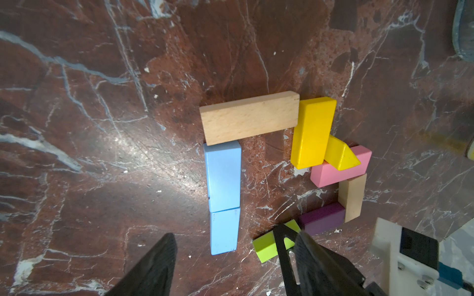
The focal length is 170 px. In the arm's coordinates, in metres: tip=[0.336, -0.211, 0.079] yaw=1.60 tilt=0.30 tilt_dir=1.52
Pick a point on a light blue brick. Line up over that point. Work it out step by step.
Light blue brick: pixel (224, 219)
Going straight down, the gripper lands at: (218, 181)
Offset right in the picture ~ 0.004 m
Offset up in the picture ~ -0.046 m
Picture right, in the arm's axes = (cos(yaw), sin(yaw)) = (cos(1.60), sin(1.60)) = (-0.029, 1.000)
Picture up, in the arm's axes = (-sin(yaw), cos(yaw)) = (-1.000, -0.029)
Move = offset right * picture right + offset up * picture up = 0.004 * (-0.029, 1.000) + (-0.046) * (-1.000, -0.029) = (0.046, 0.005) m
Target = tip + move = (0.336, -0.211) + (0.046, 0.005) = (0.382, -0.206) m
Distance to move = sqrt(0.046**2 + 0.005**2) = 0.046 m
Lined up to begin with (within 0.02 m)? 0.046 >= 0.02, so no
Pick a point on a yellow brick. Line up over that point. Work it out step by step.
Yellow brick: pixel (316, 109)
Going straight down, the gripper lands at: (218, 181)
Offset right in the picture ~ 0.085 m
Offset up in the picture ~ 0.051 m
Picture right, in the arm's axes = (cos(yaw), sin(yaw)) = (cos(1.60), sin(1.60)) = (-0.029, 1.000)
Picture up, in the arm's axes = (-sin(yaw), cos(yaw)) = (-1.000, -0.029)
Move = offset right * picture right + offset up * picture up = 0.085 * (-0.029, 1.000) + 0.051 * (-1.000, -0.029) = (-0.053, 0.084) m
Target = tip + move = (0.336, -0.211) + (-0.053, 0.084) = (0.283, -0.127) m
Distance to move = sqrt((-0.053)**2 + 0.084**2) = 0.099 m
Lined up to begin with (within 0.02 m)? 0.099 >= 0.02, so no
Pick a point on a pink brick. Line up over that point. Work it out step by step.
Pink brick: pixel (326, 176)
Going straight down, the gripper lands at: (218, 181)
Offset right in the picture ~ 0.114 m
Offset up in the picture ~ -0.019 m, after correcting for the viewing angle (in raw pixels, the point is above the landing spot)
Picture right, in the arm's axes = (cos(yaw), sin(yaw)) = (cos(1.60), sin(1.60)) = (-0.029, 1.000)
Picture up, in the arm's axes = (-sin(yaw), cos(yaw)) = (-1.000, -0.029)
Move = offset right * picture right + offset up * picture up = 0.114 * (-0.029, 1.000) + (-0.019) * (-1.000, -0.029) = (0.016, 0.115) m
Target = tip + move = (0.336, -0.211) + (0.016, 0.115) = (0.352, -0.096) m
Distance to move = sqrt(0.016**2 + 0.115**2) = 0.116 m
Lined up to begin with (within 0.02 m)? 0.116 >= 0.02, so no
